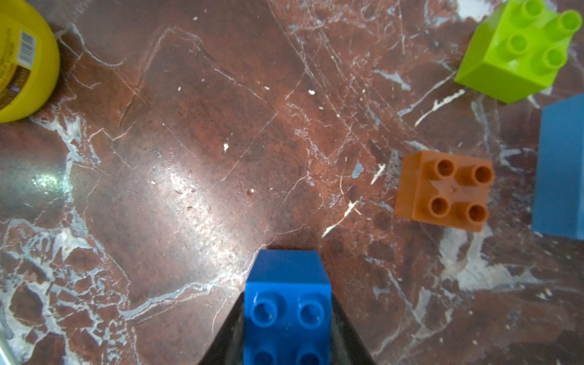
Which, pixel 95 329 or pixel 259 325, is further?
pixel 95 329

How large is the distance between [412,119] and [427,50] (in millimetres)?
38

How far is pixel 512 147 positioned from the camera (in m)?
0.112

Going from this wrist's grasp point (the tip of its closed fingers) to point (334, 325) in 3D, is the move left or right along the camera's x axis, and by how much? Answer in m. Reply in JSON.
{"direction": "right", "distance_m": 0.017}

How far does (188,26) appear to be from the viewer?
12.6 cm

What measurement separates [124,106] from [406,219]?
0.588 ft

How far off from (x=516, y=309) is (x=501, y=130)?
3.56 inches

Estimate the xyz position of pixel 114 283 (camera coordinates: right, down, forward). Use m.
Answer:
(-0.104, 0.056, 0.125)

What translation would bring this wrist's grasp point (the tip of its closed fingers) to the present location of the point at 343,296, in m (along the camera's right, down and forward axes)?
(0.032, 0.009, 0.020)

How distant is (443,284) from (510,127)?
0.088 metres

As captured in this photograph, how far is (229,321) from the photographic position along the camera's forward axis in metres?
0.074

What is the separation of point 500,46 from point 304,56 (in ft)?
0.303

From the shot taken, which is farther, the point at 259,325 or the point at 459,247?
the point at 459,247

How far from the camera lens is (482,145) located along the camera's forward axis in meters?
0.113

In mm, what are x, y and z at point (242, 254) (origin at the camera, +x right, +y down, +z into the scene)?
(-25, 38, 120)

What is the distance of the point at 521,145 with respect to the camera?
0.112m

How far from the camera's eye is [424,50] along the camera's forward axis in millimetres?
116

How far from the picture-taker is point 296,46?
0.121 m

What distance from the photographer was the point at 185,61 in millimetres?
125

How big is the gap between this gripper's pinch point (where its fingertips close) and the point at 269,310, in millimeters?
20

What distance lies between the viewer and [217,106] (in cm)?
12.3

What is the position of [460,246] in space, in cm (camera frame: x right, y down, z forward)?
(9.6, 3.2, 11.2)

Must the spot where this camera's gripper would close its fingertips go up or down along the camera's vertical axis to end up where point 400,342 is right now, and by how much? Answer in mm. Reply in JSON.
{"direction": "down", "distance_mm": 31}

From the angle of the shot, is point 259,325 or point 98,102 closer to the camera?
point 259,325

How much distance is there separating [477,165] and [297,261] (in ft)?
0.297
